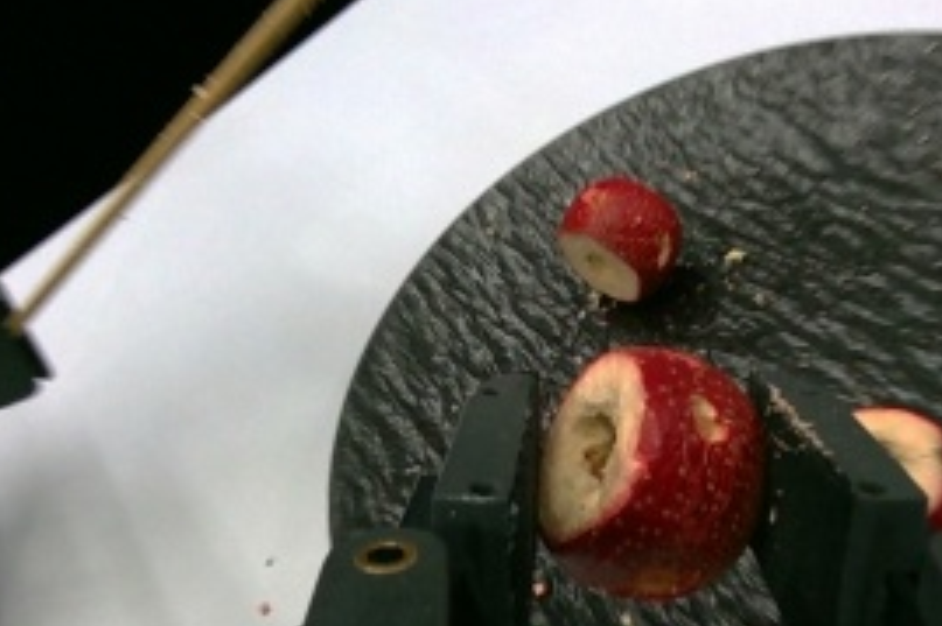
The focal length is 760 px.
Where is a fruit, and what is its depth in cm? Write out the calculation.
Pixel: (653, 442)
Endpoints: (651, 347), (651, 596)
Size in pixels = 596 − 347 = 249 px
True size ≈ 3.0 cm
Depth = focal length × true size ÷ size in pixels = 760 × 3.0 ÷ 249 = 9.2 cm
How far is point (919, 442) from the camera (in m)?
0.13
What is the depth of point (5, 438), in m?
0.32
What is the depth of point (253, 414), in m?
0.26
